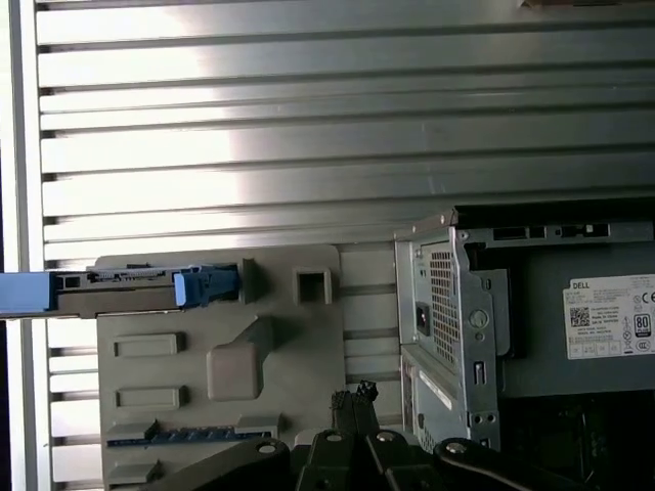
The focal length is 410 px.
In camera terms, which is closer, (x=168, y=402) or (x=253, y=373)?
(x=253, y=373)

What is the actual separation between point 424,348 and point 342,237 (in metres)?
0.118

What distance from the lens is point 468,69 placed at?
0.374m

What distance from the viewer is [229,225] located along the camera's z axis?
0.366m

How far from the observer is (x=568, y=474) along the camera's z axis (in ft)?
1.137

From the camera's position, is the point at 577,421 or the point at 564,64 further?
the point at 564,64

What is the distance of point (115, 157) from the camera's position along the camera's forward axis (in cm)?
36.5

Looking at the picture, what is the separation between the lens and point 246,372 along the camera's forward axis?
0.221m

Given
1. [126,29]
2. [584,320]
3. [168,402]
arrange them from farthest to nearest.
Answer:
[126,29]
[168,402]
[584,320]

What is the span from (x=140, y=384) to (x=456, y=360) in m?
0.278

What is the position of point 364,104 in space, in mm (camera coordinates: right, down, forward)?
(34, -133, 371)

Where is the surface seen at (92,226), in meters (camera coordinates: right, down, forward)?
(-0.213, -0.021, 0.364)

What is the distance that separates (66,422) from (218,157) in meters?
0.274

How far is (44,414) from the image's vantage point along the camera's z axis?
35.6 cm

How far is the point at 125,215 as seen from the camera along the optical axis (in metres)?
0.364

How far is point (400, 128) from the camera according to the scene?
37.1 cm

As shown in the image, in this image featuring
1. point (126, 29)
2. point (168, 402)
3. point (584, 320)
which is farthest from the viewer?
point (126, 29)

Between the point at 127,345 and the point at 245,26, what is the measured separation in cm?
30.5

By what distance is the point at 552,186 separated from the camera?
1.221 feet

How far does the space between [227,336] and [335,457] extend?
0.892 ft

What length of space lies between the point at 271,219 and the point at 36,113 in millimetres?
236

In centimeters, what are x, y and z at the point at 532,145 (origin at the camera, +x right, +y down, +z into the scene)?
(19.0, -9.7, 37.3)
